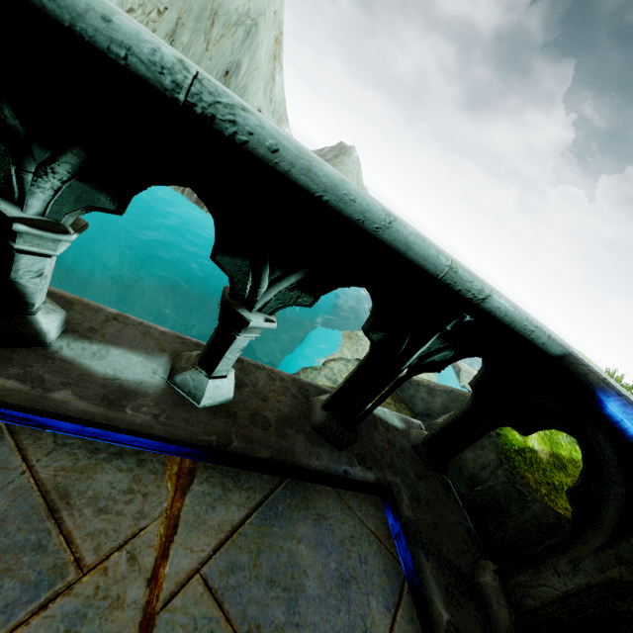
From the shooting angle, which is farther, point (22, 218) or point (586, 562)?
point (586, 562)

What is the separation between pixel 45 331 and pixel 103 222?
18797 mm

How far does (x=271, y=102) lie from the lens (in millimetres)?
22875

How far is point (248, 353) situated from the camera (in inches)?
881

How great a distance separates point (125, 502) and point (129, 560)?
20cm

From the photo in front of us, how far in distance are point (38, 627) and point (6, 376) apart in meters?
0.84

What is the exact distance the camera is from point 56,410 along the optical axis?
125cm

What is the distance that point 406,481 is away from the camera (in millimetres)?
2152

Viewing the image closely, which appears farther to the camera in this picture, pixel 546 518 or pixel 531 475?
pixel 531 475

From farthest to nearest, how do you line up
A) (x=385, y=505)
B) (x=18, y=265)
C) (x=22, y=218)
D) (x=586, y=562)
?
1. (x=385, y=505)
2. (x=586, y=562)
3. (x=18, y=265)
4. (x=22, y=218)

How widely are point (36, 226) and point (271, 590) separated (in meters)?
1.68

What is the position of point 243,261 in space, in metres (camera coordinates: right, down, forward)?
(-0.32, -0.24, 1.38)

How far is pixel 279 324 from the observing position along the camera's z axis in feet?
79.8

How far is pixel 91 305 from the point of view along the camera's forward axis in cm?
172

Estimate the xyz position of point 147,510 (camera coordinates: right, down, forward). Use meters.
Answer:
(-0.68, 0.78, 1.28)

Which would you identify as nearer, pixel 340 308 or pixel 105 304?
pixel 105 304

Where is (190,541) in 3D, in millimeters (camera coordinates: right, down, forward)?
(-511, 912, 1282)

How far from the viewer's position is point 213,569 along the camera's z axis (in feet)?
4.12

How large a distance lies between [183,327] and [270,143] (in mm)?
20824

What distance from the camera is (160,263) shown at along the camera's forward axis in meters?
18.3

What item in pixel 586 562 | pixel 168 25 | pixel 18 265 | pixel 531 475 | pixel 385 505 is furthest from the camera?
pixel 168 25

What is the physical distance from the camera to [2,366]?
1.25 metres

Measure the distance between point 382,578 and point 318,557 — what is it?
40 cm
